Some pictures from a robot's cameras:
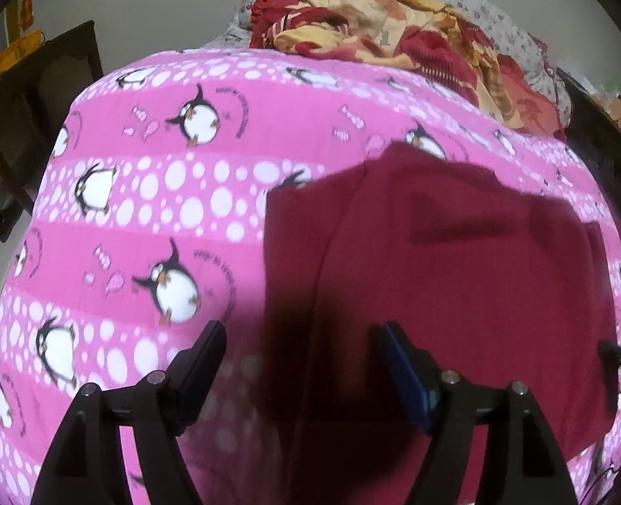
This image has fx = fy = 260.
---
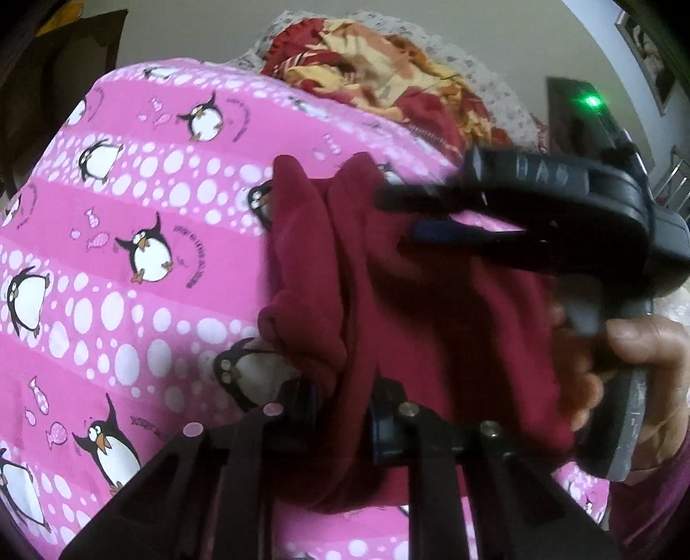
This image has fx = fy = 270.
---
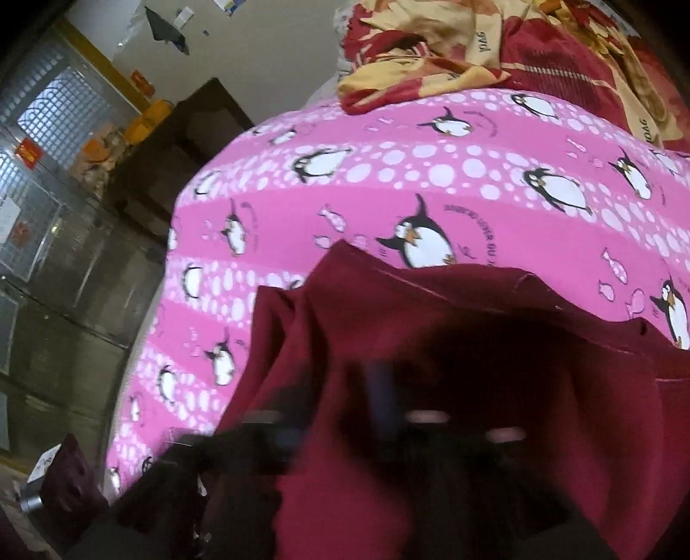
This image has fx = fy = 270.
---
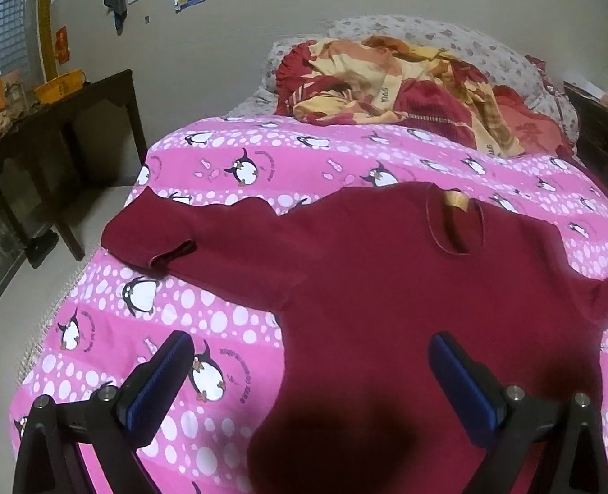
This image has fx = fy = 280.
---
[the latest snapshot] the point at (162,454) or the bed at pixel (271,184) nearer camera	the point at (162,454)
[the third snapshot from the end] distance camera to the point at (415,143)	375 mm
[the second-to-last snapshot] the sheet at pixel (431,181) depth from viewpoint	159 mm
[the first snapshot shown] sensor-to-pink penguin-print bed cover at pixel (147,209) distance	169 mm
